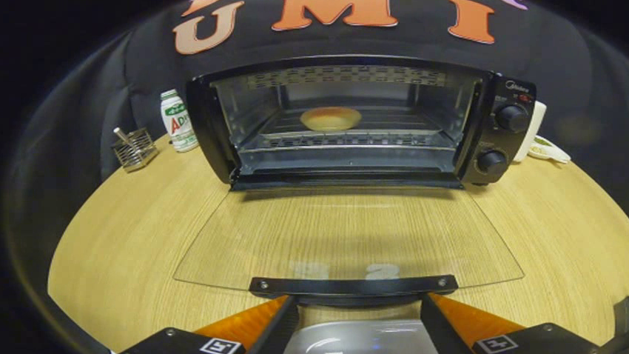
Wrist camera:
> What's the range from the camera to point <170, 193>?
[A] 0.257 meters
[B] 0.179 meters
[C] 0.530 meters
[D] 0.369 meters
D
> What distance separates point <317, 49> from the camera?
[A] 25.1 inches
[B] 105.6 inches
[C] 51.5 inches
A
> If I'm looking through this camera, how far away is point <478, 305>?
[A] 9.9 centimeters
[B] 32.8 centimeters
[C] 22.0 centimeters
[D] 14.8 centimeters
D
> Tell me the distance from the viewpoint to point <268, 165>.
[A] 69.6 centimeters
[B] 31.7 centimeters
B
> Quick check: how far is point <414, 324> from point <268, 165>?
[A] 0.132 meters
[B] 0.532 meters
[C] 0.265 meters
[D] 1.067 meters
C
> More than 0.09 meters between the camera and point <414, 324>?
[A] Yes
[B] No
A
